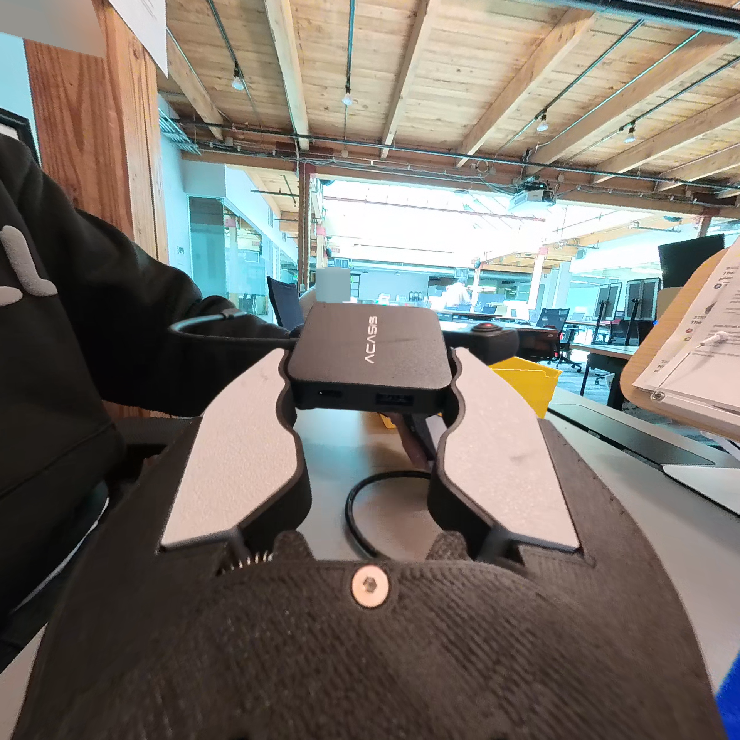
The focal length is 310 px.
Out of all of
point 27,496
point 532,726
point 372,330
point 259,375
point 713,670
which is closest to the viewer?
point 532,726

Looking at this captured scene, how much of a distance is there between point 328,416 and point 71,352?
1.055ft

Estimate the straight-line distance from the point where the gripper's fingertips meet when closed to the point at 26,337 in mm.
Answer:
298

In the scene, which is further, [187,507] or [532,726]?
[187,507]

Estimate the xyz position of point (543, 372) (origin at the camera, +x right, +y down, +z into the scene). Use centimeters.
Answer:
(27.0, 0.4, 48.2)

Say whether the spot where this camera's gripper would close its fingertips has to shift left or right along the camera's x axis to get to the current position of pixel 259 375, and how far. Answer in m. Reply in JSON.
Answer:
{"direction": "left", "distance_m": 0.038}

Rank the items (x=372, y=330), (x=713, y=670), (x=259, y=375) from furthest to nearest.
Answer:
(x=713, y=670) > (x=372, y=330) > (x=259, y=375)

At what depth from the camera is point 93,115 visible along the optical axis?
2.183 feet

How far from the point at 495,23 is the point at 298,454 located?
4.315 metres

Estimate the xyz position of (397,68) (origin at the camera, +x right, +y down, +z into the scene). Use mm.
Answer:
(306, -3306, 3403)

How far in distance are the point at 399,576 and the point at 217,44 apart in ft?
16.302

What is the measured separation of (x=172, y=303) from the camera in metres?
0.405

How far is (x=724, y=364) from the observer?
1.065ft

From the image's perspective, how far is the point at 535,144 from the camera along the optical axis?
4779 mm

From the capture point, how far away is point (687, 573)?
0.240 metres

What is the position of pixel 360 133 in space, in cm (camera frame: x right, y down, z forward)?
(-14.3, -357.9, 470.0)

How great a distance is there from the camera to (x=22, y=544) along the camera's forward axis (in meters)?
0.228

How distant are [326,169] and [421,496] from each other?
5724 millimetres

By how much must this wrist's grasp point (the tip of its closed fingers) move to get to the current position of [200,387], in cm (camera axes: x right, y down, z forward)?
(-22.7, 3.2, 27.1)

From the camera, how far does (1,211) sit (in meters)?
0.241

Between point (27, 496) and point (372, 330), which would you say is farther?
point (27, 496)

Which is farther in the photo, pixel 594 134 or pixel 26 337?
pixel 594 134

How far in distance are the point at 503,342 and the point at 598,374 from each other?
5478mm

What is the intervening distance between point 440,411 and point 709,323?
0.451 metres

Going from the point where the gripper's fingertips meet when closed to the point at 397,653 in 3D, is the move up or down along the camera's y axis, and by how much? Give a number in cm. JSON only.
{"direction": "down", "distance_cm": 4.7}

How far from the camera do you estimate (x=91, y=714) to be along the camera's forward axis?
0.038 m

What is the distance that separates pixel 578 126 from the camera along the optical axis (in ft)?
13.579
